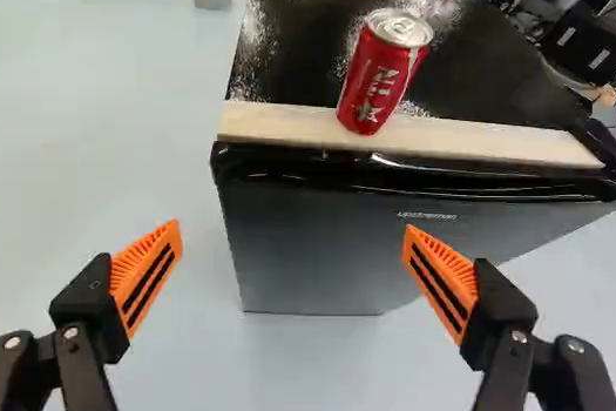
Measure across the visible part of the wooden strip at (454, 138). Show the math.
Real size ≈ 42.4 cm
Edge pixels: (219, 120), (585, 148)
Size in pixels = sqrt((585 - 219)^2 + (148 - 120)^2) = 367 px
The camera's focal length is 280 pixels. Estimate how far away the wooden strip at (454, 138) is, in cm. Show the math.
Distance = focal length * real size / size in pixels = 280 * 42.4 / 367 = 32.3 cm
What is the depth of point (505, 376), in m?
0.090
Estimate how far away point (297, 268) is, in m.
0.503
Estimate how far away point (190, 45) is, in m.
1.681
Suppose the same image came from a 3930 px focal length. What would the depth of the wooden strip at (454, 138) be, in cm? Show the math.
Distance = focal length * real size / size in pixels = 3930 * 42.4 / 367 = 454.0 cm
